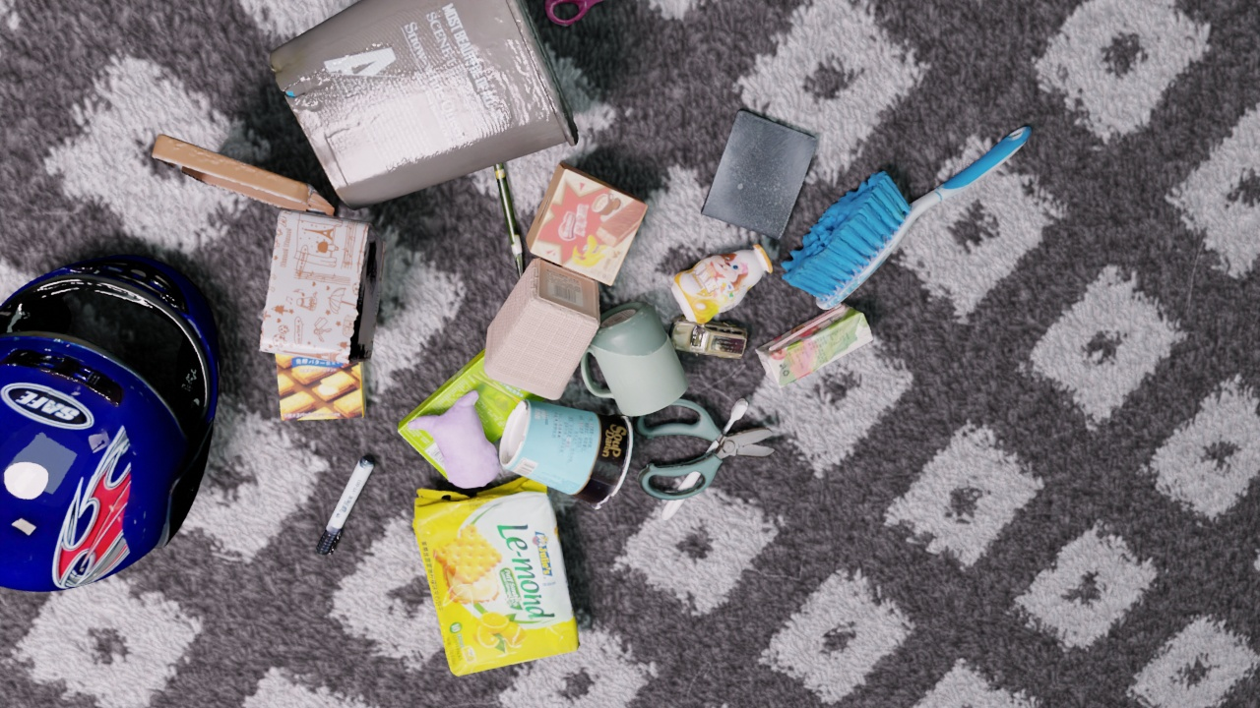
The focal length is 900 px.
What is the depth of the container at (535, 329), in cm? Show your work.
Opposite edges: (573, 271), (512, 386)
Physical size ≈ 13.6 cm
Apparent size = √((573 - 512)² + (386 - 271)²) = 130 px
Distance from the camera = focal length · physical size / apparent size = 900 · 13.6 / 130 = 94.2 cm
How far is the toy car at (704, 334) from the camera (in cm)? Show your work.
Opposite edges: (670, 331), (747, 343)
Physical size ≈ 8.8 cm
Apparent size = √((747 - 670)² + (343 - 331)²) = 78 px
Distance from the camera = focal length · physical size / apparent size = 900 · 8.8 / 78 = 101.5 cm
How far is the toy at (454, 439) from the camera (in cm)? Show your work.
Opposite edges: (446, 410), (483, 486)
Physical size ≈ 9.3 cm
Apparent size = √((483 - 446)² + (486 - 410)²) = 85 px
Distance from the camera = focal length · physical size / apparent size = 900 · 9.3 / 85 = 98.5 cm
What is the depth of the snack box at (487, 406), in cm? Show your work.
Opposite edges: (435, 469), (525, 391)
Physical size ≈ 13.4 cm
Apparent size = √((525 - 435)² + (469 - 391)²) = 119 px
Distance from the camera = focal length · physical size / apparent size = 900 · 13.4 / 119 = 101.3 cm
